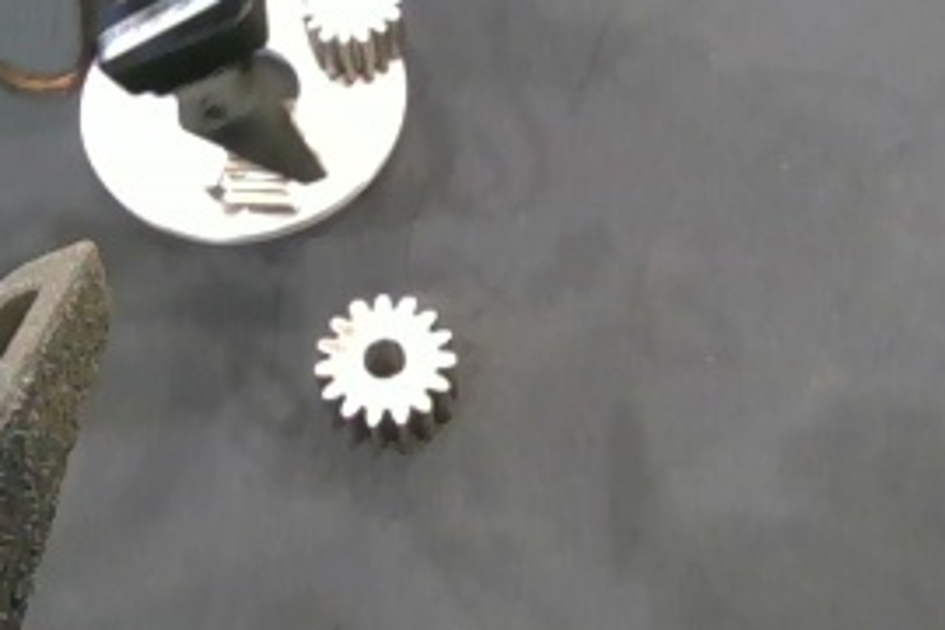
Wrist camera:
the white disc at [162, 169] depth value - 46.7 centimetres.
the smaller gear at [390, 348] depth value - 42.9 centimetres.
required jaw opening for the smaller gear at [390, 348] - 4.9 centimetres.
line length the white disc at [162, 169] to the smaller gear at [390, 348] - 12.6 centimetres.
